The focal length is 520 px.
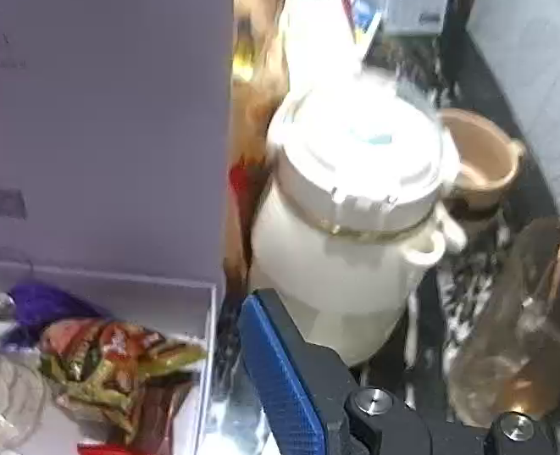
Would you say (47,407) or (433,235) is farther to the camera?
(47,407)

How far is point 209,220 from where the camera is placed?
254 millimetres

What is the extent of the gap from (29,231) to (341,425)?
0.226m

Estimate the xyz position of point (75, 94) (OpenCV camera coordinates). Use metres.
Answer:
(-0.087, -0.058, 0.208)

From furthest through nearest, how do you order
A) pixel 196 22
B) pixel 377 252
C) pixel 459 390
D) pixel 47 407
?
pixel 459 390, pixel 47 407, pixel 377 252, pixel 196 22

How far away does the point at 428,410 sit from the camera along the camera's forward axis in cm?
30.6

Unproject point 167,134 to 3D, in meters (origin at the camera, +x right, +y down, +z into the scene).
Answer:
(-0.049, -0.041, 0.223)

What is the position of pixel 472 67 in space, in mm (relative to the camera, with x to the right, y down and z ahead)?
(256, -187, 615)

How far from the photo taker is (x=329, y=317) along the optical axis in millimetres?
264

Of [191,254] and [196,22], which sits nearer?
[196,22]

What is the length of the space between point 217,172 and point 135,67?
0.202 ft

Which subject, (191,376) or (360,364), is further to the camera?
(360,364)

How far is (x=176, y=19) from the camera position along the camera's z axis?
0.191m

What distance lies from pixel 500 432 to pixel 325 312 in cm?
18.0

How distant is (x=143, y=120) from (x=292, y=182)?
0.072 meters

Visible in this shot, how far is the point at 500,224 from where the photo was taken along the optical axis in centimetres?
42.4

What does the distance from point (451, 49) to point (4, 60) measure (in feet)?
1.930

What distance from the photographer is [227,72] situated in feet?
0.681

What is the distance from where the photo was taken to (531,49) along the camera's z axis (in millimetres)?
570

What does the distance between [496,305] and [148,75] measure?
0.215 metres

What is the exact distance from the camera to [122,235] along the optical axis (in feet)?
0.850

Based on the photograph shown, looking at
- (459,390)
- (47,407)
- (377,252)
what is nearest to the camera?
(377,252)

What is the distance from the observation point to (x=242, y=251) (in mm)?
294
